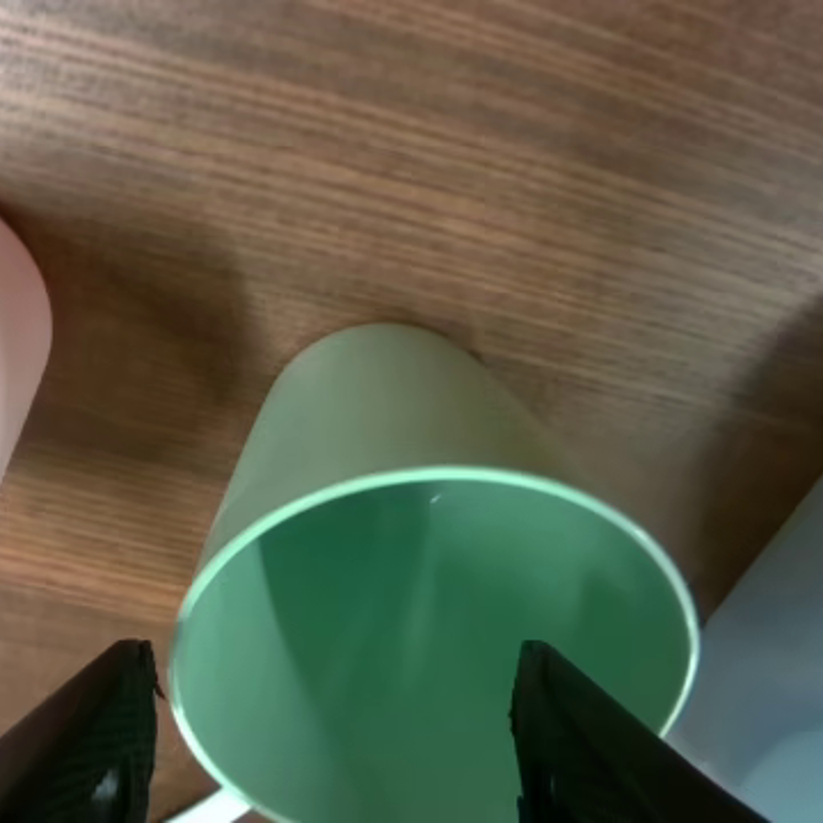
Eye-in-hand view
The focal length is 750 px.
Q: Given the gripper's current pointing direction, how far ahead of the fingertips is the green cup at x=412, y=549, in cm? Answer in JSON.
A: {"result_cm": 7.3}
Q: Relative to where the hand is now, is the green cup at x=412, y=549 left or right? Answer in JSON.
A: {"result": "right"}
